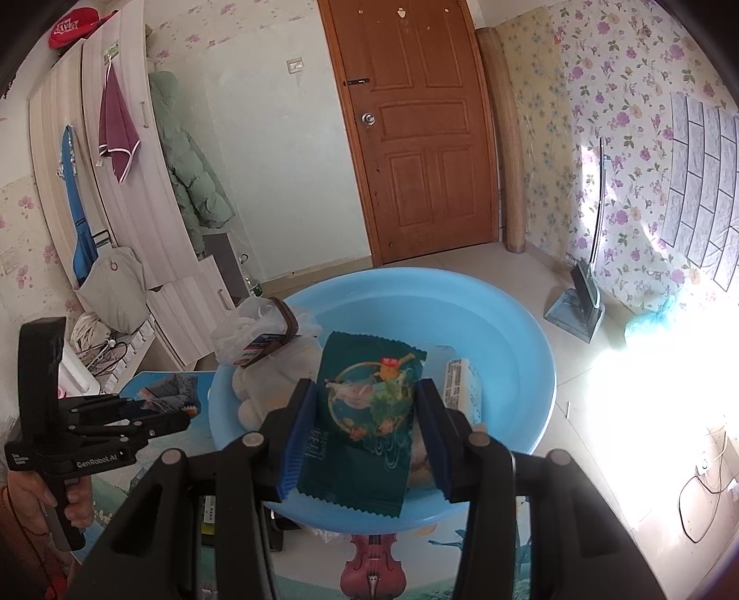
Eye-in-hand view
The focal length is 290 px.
Relative to the camera, the dark green packet at (364, 416) sits at a depth of 106 millimetres.
Relative to the camera, the basin at (508, 350) sits at a depth of 203 millimetres.
Relative to the camera, the wooden door at (425, 138) sits at a depth of 1346 millimetres.
Relative to the camera, the spot at pixel (158, 370) sits at a depth of 953 millimetres.
